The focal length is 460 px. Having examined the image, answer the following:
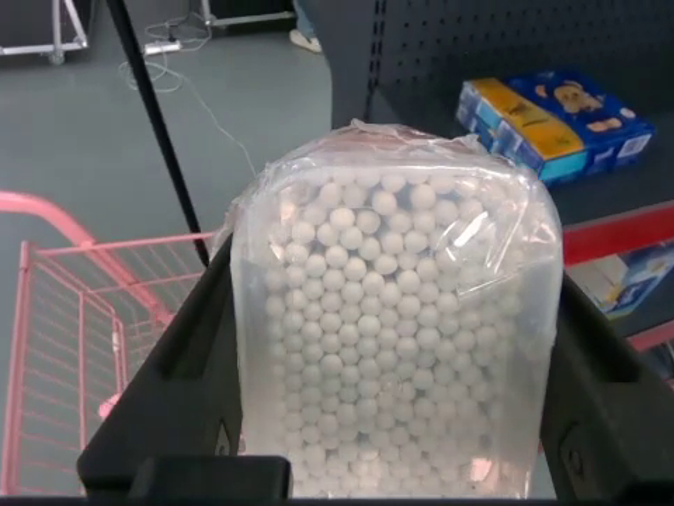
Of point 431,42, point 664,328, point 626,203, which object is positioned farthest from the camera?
point 664,328

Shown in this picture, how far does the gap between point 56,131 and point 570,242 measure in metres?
2.01

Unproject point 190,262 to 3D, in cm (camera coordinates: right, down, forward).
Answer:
(-48.3, 3.2, 153.7)

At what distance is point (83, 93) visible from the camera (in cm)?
203.2

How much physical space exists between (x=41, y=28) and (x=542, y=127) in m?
2.28

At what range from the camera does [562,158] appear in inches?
18.39

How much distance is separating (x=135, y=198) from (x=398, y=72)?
134.4 centimetres

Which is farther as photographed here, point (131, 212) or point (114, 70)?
point (114, 70)

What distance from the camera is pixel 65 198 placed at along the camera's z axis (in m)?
1.67

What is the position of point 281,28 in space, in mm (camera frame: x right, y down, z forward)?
(-288, -1167, 2437)

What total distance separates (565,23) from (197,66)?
189.3cm

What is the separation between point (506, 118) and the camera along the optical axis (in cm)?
49.6

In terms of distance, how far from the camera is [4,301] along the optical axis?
4.644 ft

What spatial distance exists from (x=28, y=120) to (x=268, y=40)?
1152 mm

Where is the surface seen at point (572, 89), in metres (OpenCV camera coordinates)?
(0.273, -0.190, 0.534)

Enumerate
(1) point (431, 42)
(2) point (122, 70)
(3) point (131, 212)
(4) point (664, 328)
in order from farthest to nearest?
(2) point (122, 70)
(3) point (131, 212)
(4) point (664, 328)
(1) point (431, 42)

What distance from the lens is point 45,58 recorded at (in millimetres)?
2155

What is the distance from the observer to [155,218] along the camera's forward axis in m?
1.64

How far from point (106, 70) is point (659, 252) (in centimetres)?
225.4

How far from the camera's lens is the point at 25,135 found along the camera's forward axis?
185.2 cm

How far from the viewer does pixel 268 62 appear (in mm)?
2256

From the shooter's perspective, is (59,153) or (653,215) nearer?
(653,215)

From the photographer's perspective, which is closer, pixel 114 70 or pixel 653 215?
pixel 653 215
